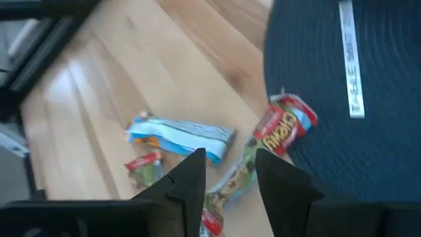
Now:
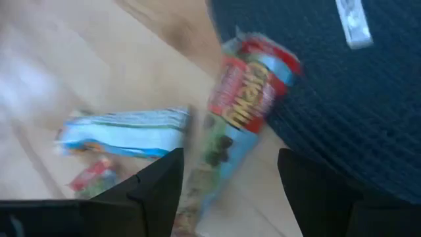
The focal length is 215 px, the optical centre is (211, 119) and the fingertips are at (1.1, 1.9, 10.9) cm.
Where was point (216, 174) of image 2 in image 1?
[249, 178]
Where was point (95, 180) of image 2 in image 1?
[148, 165]
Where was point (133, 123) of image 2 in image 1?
[192, 131]
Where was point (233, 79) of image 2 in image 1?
[273, 119]
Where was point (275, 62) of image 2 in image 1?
[302, 115]
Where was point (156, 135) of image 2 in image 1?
[208, 143]
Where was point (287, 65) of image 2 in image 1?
[309, 118]
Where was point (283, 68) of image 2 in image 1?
[306, 120]
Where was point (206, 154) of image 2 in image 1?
[246, 162]
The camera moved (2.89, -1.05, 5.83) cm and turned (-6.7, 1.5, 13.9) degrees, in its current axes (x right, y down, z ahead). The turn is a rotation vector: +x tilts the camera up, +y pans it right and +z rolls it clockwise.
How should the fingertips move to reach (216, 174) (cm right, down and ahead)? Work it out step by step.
Same point in image 1: (249, 178)
Lens distortion: small
With the camera's turn undone = (249, 178) rotated by (6.7, -1.5, -13.9) degrees = (252, 142)
Parallax in x = 252 - 216 = 36 px
Pixels from centre = 252 - 211 = 41 px
Depth = (focal length * move right - pixels from centre * move ahead) / parallax = (215 * 2.89 - 41 * 5.83) / 36 = (621.35 - 239.03) / 36 = 382.32 / 36 = 10.6 cm
Right of the camera = (x - centre x) * depth / focal length = (216 - 211) * 10.6 / 215 = 0.2 cm
Down from the camera = (y - centre y) * depth / focal length = (174 - 119) * 10.6 / 215 = 2.7 cm
Offset = (right, down, depth) - fingertips = (0.2, 2.7, 10.6) - (1.1, 1.9, 10.9) = (-0.9, 0.8, -0.3) cm
If I closed now, would that point be between the fingertips? yes
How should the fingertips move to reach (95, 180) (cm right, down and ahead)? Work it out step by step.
Same point in image 1: (148, 165)
Lens distortion: small
With the camera's turn undone = (148, 165) rotated by (6.7, -1.5, -13.9) degrees = (153, 154)
Parallax in x = 153 - 95 = 58 px
Pixels from centre = 153 - 211 = -58 px
Depth = (focal length * move right - pixels from centre * move ahead) / parallax = (215 * 2.89 - (-58) * 5.83) / 58 = (621.35 - (-338.14)) / 58 = 959.49 / 58 = 16.5 cm
Right of the camera = (x - centre x) * depth / focal length = (95 - 211) * 16.5 / 215 = -8.9 cm
Down from the camera = (y - centre y) * depth / focal length = (180 - 119) * 16.5 / 215 = 4.7 cm
Offset = (right, down, depth) - fingertips = (-8.9, 4.7, 16.5) - (1.1, 1.9, 10.9) = (-10.0, 2.8, 5.6) cm
If I closed now, would that point be between the fingertips? no
